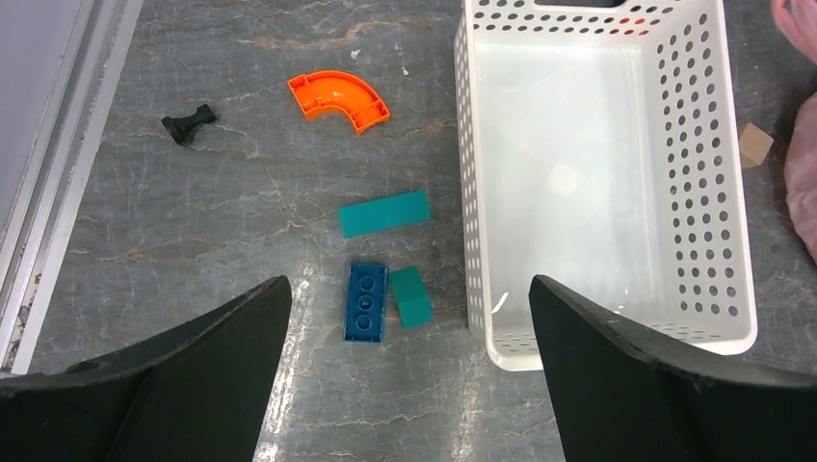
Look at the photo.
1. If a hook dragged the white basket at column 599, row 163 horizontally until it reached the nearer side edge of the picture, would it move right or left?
right
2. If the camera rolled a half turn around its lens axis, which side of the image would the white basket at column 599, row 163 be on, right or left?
left
